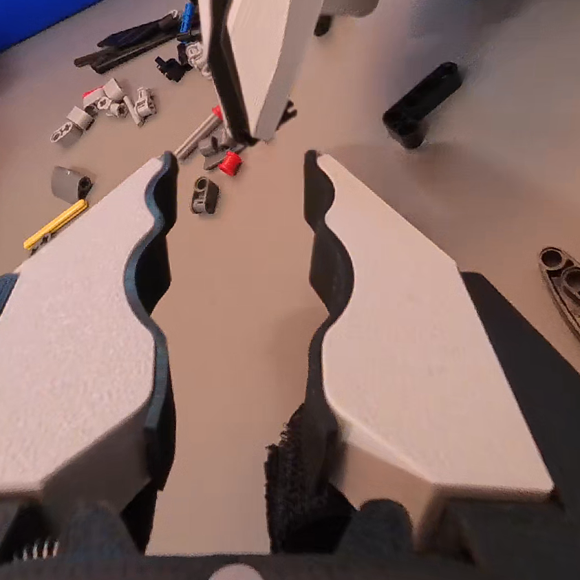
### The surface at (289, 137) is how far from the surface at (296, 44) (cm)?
Roughly 10.0 centimeters.

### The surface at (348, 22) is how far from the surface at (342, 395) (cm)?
Roughly 19.9 centimeters.

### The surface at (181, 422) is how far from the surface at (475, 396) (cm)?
Roughly 14.3 centimeters.

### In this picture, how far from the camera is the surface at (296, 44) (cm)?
Roughly 12.1 centimeters.

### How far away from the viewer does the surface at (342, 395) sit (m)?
Roughly 0.076 meters.

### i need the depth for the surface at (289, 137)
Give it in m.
Roughly 0.220 meters.

